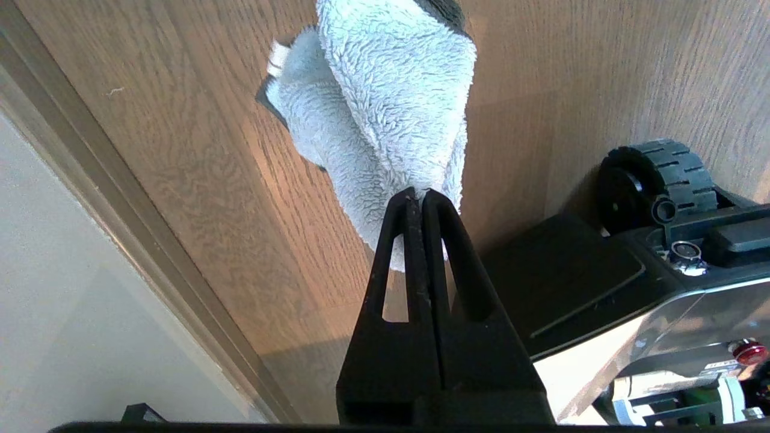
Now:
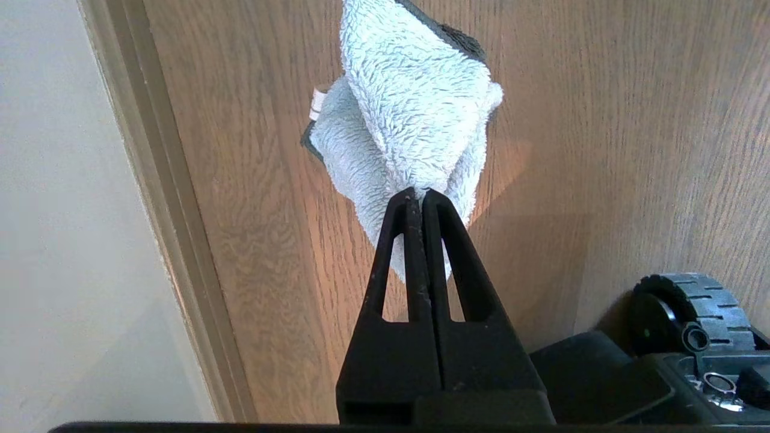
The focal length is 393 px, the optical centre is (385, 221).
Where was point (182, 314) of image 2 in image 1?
[138, 271]
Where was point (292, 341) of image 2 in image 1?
[266, 272]
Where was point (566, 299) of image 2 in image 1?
[535, 184]
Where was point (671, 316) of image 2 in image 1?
[639, 188]
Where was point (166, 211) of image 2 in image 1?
[79, 166]
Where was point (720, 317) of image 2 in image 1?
[687, 182]
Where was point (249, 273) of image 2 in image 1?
[201, 214]
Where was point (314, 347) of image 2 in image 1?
[290, 274]
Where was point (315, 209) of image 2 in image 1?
[255, 134]
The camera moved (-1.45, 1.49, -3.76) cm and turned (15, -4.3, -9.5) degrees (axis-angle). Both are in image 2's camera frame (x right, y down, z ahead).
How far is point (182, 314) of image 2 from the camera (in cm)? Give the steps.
Match in image 1: (138, 271)
Lens distortion: small
Without the rotation = (138, 271) rotated by (-15, 4.3, 9.5) degrees = (152, 335)
Shift in x = 152 - 182 = -30 px
Pixels from centre = 152 - 385 = -233 px
Depth = (focal length × move right - pixels from centre × move ahead) / shift = (393 × (-1.45) - (-233) × (-3.76)) / (-30) = (-569.85 - 876.08) / (-30) = -1445.93 / (-30) = 48.2 cm
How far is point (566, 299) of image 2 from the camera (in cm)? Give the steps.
Match in image 1: (535, 184)
Lens distortion: small
Without the rotation = (535, 184) rotated by (-15, 4.3, 9.5) degrees = (569, 317)
Shift in y = 317 - 299 = 18 px
Pixels from centre = 317 - 221 = 96 px
Depth = (focal length × move down - pixels from centre × move ahead) / shift = (393 × 1.49 - 96 × (-3.76)) / 18 = (585.57 - (-360.96)) / 18 = 946.53 / 18 = 52.6 cm
